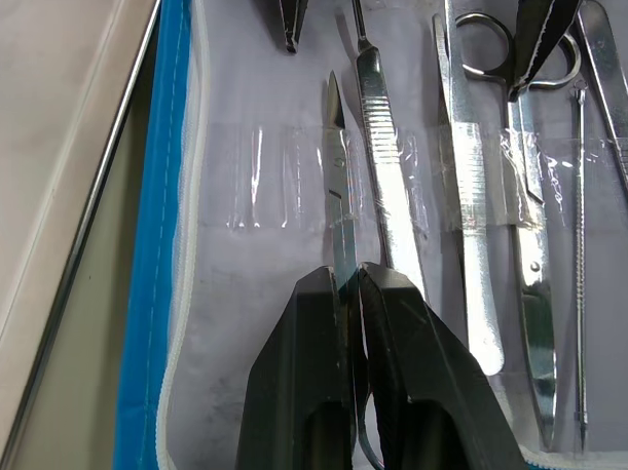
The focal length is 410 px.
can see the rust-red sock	No
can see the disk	No
camera range to the slim pointed instrument near [339, 198] (centimeters)	11.8
